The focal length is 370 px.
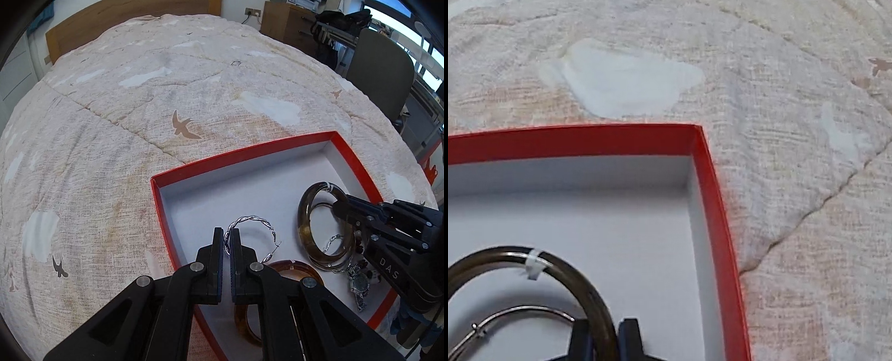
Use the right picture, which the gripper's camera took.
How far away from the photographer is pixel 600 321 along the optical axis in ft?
0.342

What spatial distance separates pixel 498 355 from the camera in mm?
109

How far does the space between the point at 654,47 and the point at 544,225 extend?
0.516 ft

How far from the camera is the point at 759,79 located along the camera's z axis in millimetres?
225

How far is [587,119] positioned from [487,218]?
0.232 ft

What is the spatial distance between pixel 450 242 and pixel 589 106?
100mm

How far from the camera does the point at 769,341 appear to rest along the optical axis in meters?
0.118

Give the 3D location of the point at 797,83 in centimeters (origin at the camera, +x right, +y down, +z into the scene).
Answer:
(8.6, -6.5, 22.7)

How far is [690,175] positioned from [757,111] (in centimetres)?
7.6

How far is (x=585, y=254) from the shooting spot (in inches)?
5.44

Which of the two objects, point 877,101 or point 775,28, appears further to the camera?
point 775,28

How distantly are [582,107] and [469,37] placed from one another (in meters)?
0.178

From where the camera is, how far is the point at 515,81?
210 millimetres

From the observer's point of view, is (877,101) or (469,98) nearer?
(469,98)

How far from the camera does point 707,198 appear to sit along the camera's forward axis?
0.131m

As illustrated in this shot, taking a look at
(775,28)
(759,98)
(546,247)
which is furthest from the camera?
(775,28)

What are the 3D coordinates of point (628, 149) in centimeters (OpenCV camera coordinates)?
(-1.6, -1.2, 14.5)

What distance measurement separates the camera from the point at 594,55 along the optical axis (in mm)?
232

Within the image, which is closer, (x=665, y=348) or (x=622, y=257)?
(x=665, y=348)

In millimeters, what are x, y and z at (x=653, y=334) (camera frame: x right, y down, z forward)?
(-5, 54, 121)

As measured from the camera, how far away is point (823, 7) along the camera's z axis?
13.52 inches

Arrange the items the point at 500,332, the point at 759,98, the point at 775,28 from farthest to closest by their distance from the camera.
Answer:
the point at 775,28, the point at 759,98, the point at 500,332

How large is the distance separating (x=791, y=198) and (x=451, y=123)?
7.23 inches
